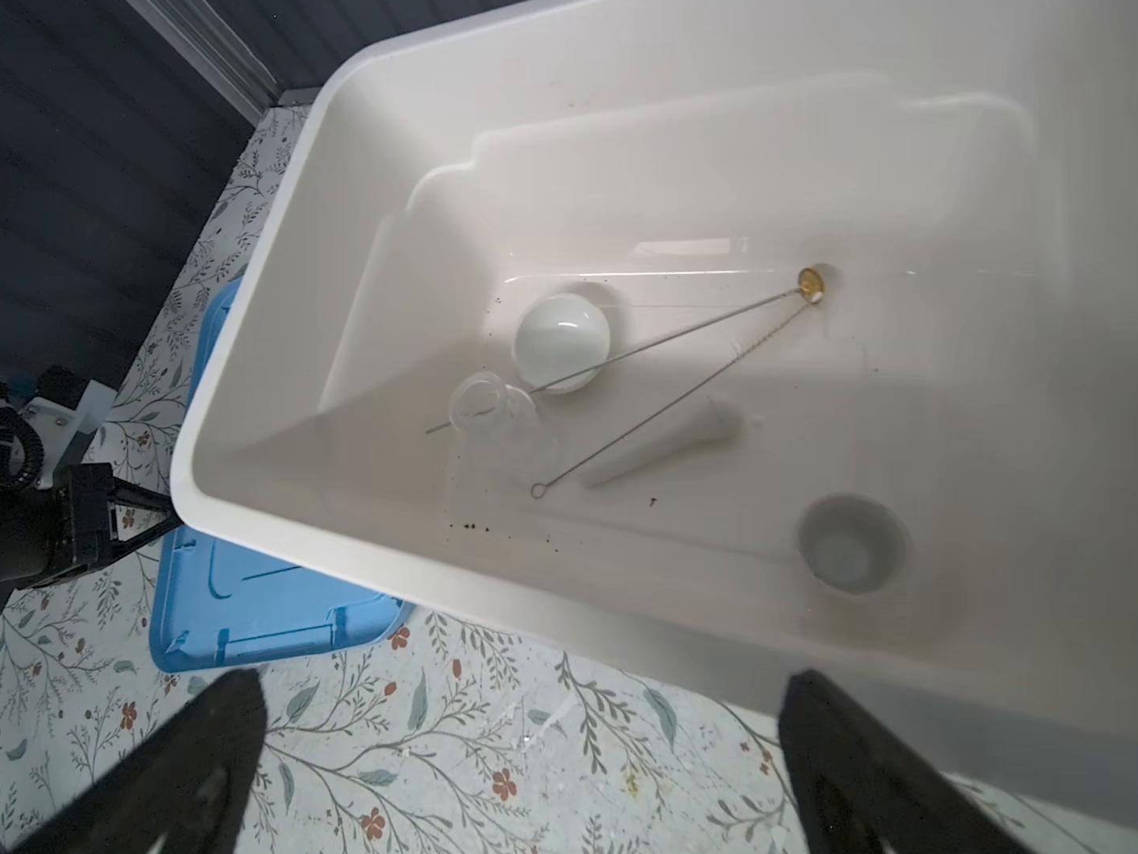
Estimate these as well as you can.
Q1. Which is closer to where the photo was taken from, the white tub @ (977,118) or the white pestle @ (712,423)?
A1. white tub

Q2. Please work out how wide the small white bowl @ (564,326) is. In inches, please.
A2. 2.6

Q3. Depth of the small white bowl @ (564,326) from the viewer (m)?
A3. 0.357

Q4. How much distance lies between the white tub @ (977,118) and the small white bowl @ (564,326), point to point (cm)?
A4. 21.9

